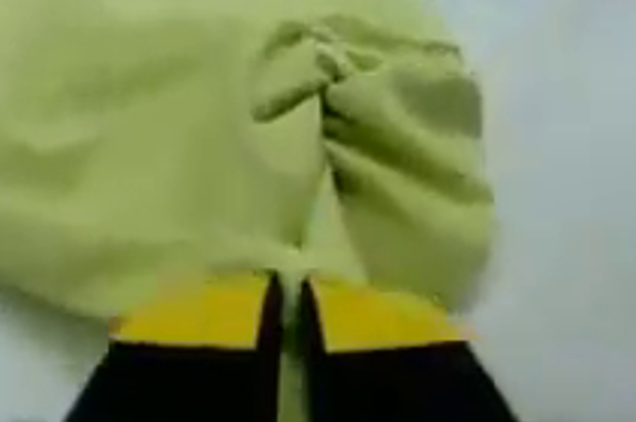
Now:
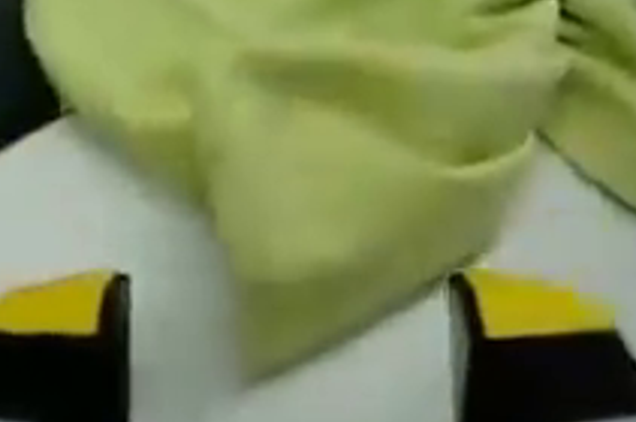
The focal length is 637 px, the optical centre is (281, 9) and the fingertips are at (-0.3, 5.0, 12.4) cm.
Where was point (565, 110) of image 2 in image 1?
[335, 204]
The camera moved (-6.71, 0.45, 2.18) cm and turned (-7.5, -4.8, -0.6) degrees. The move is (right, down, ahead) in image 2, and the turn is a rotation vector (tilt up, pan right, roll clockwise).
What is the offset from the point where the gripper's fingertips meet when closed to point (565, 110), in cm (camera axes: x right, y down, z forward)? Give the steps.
Match in image 1: (335, 204)
Lens distortion: too large to triangulate
Estimated depth ~ 20.9 cm
Right of the camera ~ 10.1 cm
Down from the camera ~ 3.6 cm
Offset = (right, down, depth) - fingertips = (10.1, 3.6, 20.9) - (-0.3, 5.0, 12.4) = (10.4, -1.4, 8.5) cm
Between the fingers? no
